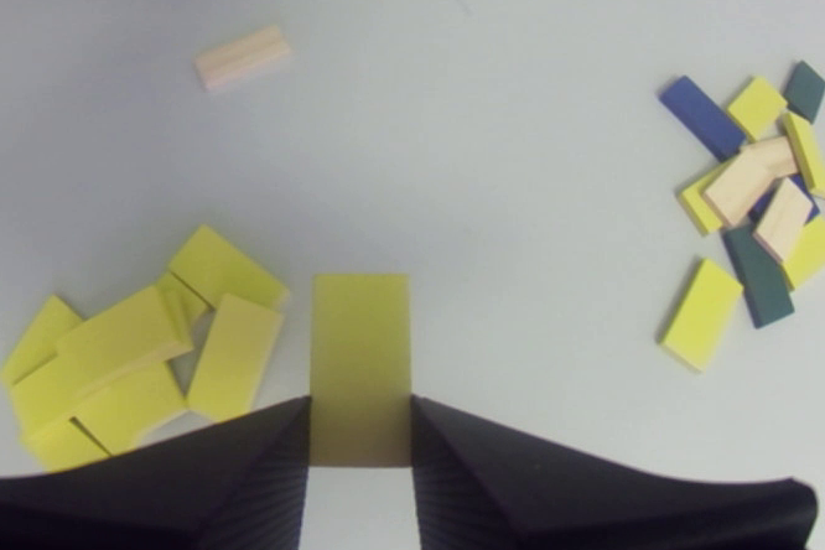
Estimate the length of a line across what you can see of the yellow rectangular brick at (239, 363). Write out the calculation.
Actual size: about 2.2 cm
Edge pixels: (201, 350), (263, 372)
Size in pixels = sqrt((263 - 201)^2 + (372 - 350)^2) = 66 px
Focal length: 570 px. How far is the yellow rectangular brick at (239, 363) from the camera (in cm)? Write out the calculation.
Depth = focal length * actual size / size in pixels = 570 * 2.2 / 66 = 19.0 cm
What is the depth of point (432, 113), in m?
0.222
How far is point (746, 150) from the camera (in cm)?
20.5
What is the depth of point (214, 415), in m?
0.178
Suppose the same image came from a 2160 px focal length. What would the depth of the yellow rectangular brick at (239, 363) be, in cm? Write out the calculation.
Depth = focal length * actual size / size in pixels = 2160 * 2.2 / 66 = 72.0 cm
